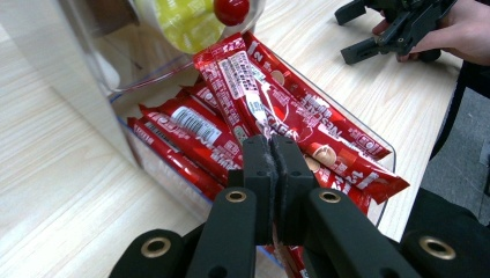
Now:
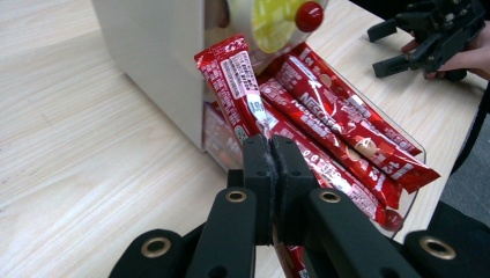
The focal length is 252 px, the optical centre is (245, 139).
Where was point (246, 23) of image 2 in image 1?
[154, 20]
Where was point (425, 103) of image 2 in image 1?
[399, 89]
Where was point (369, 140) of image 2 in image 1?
[327, 147]
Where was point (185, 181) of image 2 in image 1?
[126, 207]
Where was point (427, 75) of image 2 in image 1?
[399, 58]
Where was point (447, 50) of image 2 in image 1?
[418, 30]
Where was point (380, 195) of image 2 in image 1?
hidden
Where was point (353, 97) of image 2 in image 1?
[310, 95]
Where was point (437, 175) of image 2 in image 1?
[406, 184]
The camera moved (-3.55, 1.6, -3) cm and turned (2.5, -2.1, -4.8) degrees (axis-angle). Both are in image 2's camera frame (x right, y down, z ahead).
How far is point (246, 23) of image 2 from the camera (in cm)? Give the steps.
In image 1: (154, 20)
Lens distortion: small
Without the rotation = (154, 20) rotated by (-2.5, 2.1, 4.8) degrees = (175, 28)
Shift in x = 175 − 246 = -71 px
Pixels from centre = 175 − 245 = -70 px
Depth = (focal length × move right − pixels from centre × move ahead) / shift = (252 × (-3.55) − (-70) × (-3)) / (-71) = (-894.6 − 210) / (-71) = -1104.6 / (-71) = 15.6 cm
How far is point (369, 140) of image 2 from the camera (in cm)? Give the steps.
In image 1: (327, 147)
Lens distortion: small
Without the rotation = (327, 147) rotated by (-2.5, 2.1, 4.8) degrees = (336, 166)
Shift in x = 336 − 369 = -33 px
Pixels from centre = 336 − 245 = 91 px
Depth = (focal length × move right − pixels from centre × move ahead) / shift = (252 × (-3.55) − 91 × (-3)) / (-33) = (-894.6 − (-273)) / (-33) = -621.6 / (-33) = 18.8 cm
